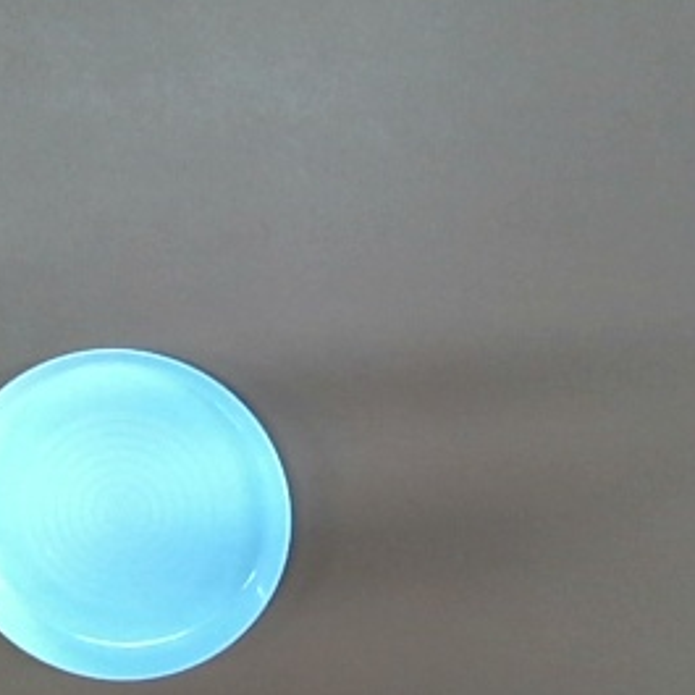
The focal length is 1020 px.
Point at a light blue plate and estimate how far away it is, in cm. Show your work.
Pixel: (116, 494)
Edge pixels: (1, 631), (235, 397)
Span in the image = √((235 - 1)² + (631 - 397)²) = 331 px
Real span ≈ 18.3 cm
Distance = focal length · real span / span in the image = 1020 · 18.3 / 331 = 56.4 cm
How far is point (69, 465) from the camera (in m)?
0.554
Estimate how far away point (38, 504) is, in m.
0.560
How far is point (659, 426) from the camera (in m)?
0.545
